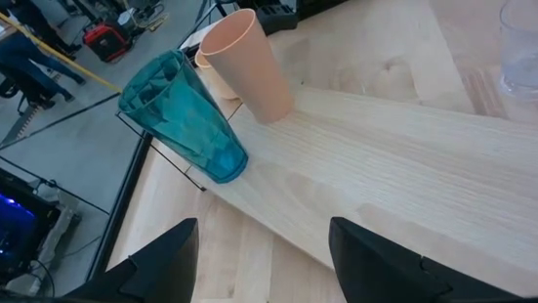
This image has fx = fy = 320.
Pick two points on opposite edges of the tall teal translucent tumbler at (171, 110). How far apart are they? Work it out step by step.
True size ≈ 16.4 cm
Opposite edges: (142, 68), (222, 182)
Size in the image = √((222 − 142)² + (182 − 68)²) = 139 px
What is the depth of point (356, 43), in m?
0.505
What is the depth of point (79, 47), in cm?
431.5
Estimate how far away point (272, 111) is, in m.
0.420
